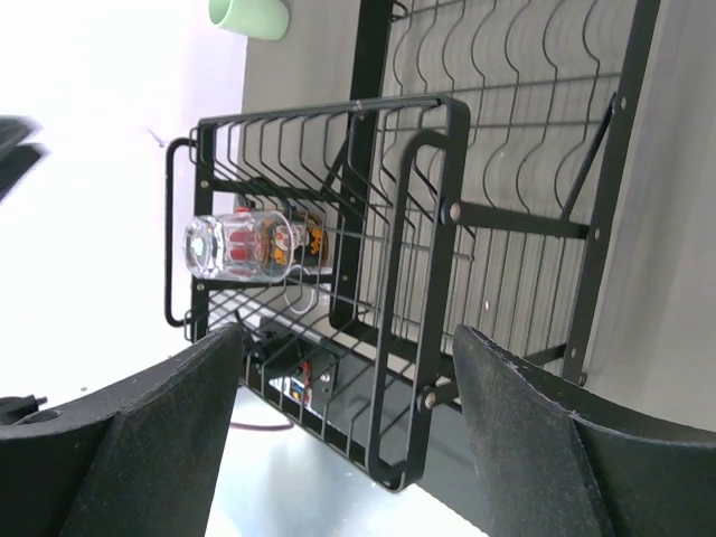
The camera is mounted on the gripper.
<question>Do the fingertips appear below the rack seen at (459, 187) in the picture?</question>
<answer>yes</answer>
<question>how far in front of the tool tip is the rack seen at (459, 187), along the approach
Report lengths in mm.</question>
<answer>89</answer>
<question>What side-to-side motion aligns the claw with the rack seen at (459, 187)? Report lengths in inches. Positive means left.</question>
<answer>-2.1</answer>
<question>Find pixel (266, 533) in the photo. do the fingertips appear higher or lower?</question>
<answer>higher</answer>
